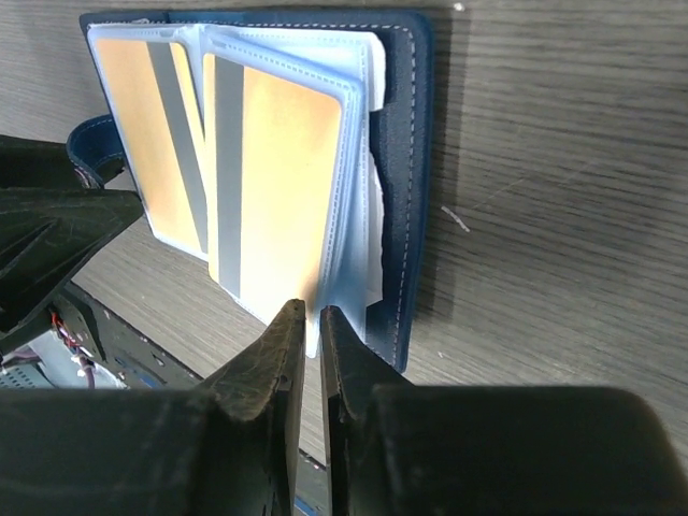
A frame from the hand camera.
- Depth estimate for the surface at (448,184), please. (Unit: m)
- The distance between the lens and the surface at (448,184) is 0.123 m.
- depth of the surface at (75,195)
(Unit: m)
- Looking through the camera, the surface at (75,195) is about 0.187 m away.
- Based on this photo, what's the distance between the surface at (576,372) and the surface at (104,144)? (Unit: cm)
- Between the surface at (576,372) and the surface at (104,144), the distance is 20.5 cm.
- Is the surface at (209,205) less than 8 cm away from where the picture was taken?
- no
